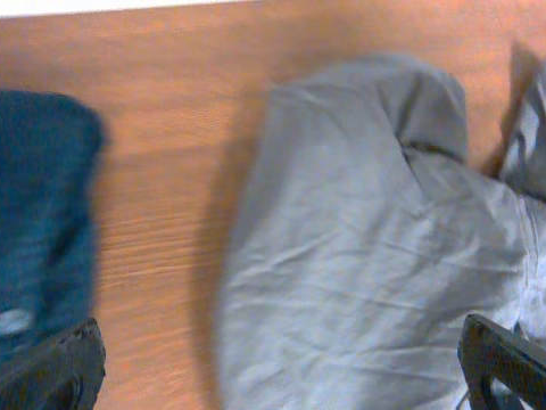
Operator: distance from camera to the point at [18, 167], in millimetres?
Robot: 257 mm
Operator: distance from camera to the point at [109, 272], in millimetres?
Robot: 293 mm
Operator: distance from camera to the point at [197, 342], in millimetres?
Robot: 288 mm
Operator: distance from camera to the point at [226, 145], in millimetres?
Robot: 331 mm
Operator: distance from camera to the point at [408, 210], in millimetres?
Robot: 311 mm
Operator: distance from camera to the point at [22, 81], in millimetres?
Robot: 321 mm
